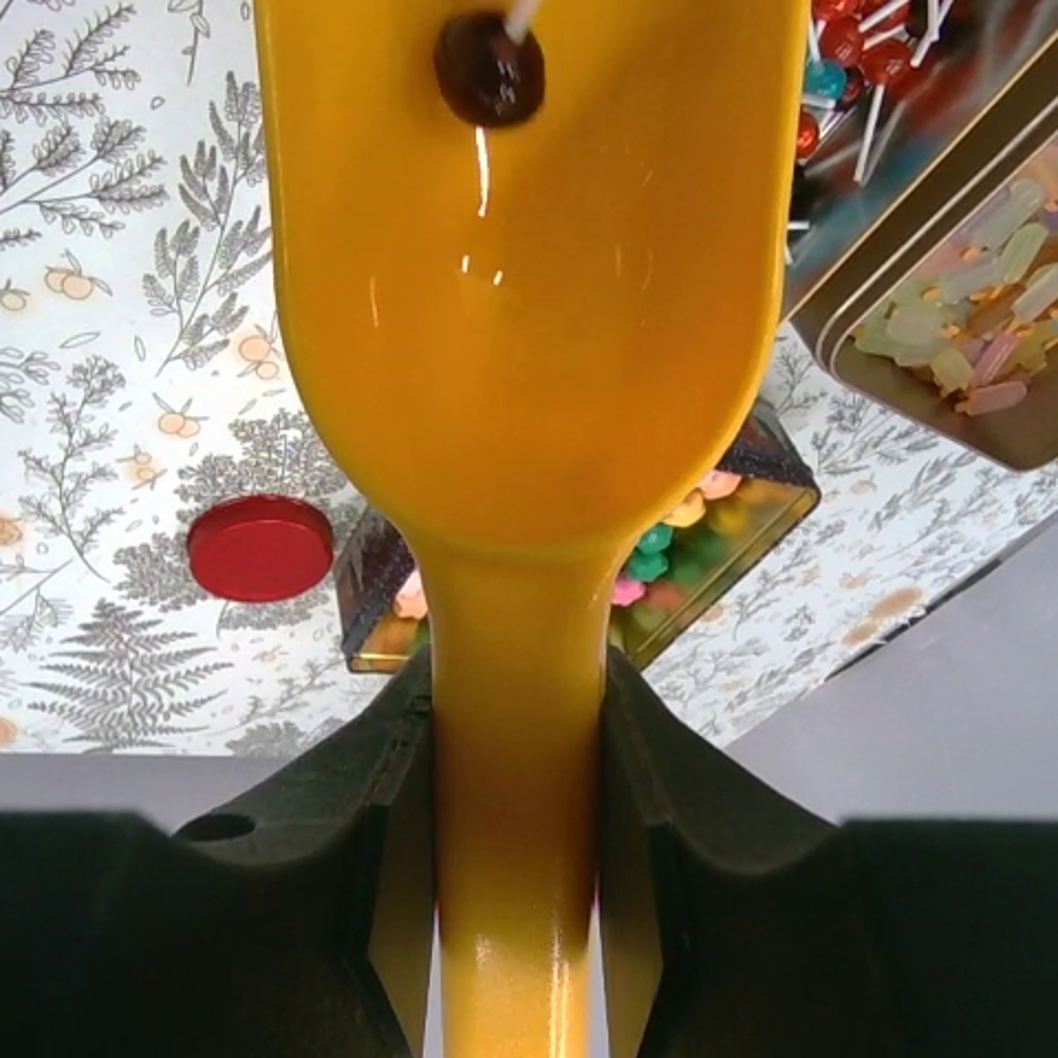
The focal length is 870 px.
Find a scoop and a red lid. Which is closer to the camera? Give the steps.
Scoop: at (532, 309), depth ~ 9.9 cm
Red lid: at (261, 549), depth ~ 38.2 cm
Compare the depths: 9.9 < 38.2
Closer to the camera: scoop
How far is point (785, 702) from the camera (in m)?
0.735
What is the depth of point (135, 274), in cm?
27.7
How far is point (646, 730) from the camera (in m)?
0.099
